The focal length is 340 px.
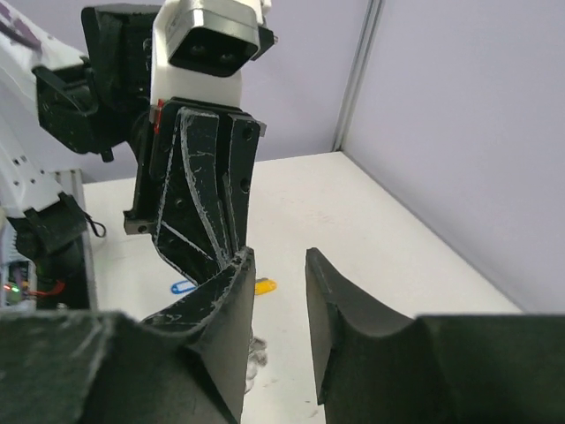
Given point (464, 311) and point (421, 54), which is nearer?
point (464, 311)

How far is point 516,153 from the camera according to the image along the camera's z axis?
0.636 metres

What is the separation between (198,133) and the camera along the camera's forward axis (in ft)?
0.645

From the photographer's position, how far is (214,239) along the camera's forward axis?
199 millimetres

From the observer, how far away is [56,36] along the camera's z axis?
2.004ft

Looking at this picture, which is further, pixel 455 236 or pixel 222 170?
pixel 455 236

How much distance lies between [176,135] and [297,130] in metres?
0.827

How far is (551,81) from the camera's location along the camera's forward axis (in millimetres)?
571

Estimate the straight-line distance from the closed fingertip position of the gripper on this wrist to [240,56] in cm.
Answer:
12.1

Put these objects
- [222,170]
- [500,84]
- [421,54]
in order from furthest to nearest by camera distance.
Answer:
1. [421,54]
2. [500,84]
3. [222,170]

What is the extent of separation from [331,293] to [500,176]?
717 millimetres

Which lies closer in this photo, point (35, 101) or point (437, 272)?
point (35, 101)

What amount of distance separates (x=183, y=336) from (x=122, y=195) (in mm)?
770

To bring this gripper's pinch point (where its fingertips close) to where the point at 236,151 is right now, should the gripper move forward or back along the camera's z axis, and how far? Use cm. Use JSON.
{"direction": "forward", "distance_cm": 6.3}

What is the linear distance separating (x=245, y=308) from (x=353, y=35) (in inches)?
37.02

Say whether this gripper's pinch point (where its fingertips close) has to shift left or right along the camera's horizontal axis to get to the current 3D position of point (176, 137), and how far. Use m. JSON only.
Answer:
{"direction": "left", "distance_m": 0.061}

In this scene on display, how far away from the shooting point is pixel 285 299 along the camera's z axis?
0.587 metres

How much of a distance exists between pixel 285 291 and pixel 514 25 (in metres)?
0.619

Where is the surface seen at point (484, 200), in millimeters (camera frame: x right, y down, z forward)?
(416, -30, 709)

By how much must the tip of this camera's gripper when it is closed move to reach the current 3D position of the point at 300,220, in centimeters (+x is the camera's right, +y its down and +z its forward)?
(3.8, -0.5, 61.1)

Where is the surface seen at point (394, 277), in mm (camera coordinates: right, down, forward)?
(215, 123, 668)

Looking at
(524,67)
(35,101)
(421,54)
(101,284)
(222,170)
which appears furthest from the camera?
(421,54)

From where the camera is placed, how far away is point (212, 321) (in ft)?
0.234

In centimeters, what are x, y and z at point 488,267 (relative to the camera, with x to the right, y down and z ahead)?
(43.5, 11.2, 72.4)

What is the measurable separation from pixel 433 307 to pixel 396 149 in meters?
0.433

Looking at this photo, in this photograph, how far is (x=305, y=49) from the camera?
0.850 metres

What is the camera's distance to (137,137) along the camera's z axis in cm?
25.1
